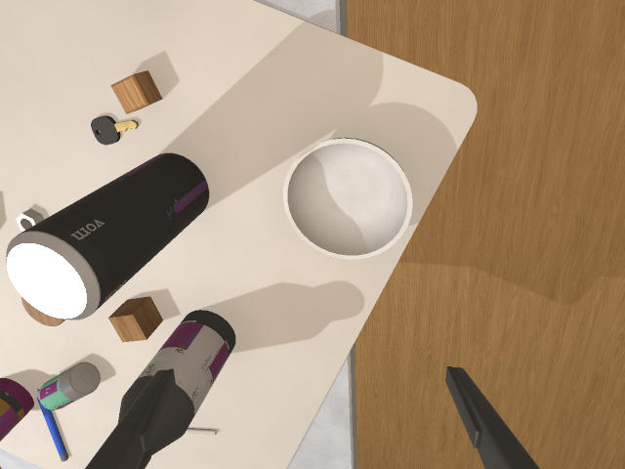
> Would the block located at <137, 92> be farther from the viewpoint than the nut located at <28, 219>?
No
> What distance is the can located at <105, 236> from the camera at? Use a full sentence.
The can located at <105, 236> lies at roughly 0.229 metres from the camera.
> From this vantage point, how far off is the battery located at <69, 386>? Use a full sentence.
In camera coordinates, the battery located at <69, 386> has a depth of 0.438 metres.
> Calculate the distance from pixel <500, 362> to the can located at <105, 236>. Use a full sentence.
Taking depth into account, pixel <500, 362> and the can located at <105, 236> are 1.419 metres apart.
